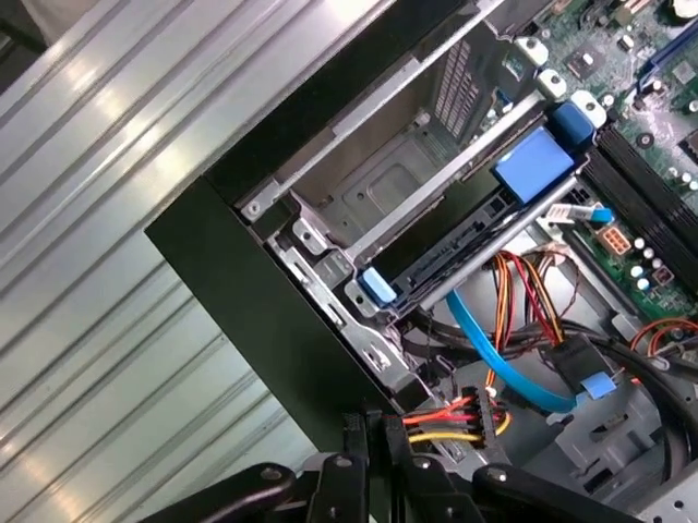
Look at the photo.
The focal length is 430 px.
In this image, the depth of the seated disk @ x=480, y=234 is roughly 18.9cm.
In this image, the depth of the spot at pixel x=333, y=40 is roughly 35.1cm.
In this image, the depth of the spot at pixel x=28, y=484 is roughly 37.3cm.
